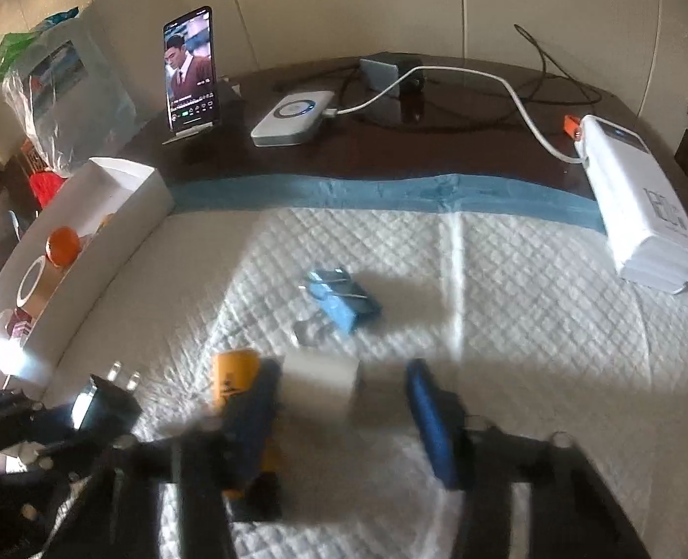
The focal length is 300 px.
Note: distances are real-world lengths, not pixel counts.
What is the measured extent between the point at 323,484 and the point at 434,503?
46 mm

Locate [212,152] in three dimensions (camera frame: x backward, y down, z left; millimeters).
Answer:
(-269, -129, 134)

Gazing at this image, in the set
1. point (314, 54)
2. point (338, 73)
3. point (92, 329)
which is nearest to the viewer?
point (92, 329)

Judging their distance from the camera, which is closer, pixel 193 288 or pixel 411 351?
pixel 411 351

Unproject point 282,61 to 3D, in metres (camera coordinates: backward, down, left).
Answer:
(-0.464, -0.419, 0.117)

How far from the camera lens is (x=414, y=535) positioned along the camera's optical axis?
0.278 feet

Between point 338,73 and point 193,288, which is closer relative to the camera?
point 193,288

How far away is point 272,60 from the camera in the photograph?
46.5 cm

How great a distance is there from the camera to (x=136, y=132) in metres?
0.535

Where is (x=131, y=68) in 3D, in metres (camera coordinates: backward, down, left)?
(-0.467, -0.521, 0.519)

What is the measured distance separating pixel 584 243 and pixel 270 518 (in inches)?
8.65

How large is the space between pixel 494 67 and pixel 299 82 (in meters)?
0.298

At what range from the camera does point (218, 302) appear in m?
0.163

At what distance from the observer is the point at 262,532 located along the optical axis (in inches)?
3.61

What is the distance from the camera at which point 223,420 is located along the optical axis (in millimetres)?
79

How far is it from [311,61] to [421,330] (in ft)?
1.648

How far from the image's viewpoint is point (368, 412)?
118 mm

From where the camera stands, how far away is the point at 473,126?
231 mm

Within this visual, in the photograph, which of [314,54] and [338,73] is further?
[314,54]

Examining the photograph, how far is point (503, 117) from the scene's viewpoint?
9.44 inches

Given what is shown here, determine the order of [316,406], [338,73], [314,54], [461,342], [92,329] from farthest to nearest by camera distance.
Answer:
[314,54]
[338,73]
[92,329]
[461,342]
[316,406]

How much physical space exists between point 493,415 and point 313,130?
0.822 ft

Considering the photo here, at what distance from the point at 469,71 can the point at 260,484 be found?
0.481 metres
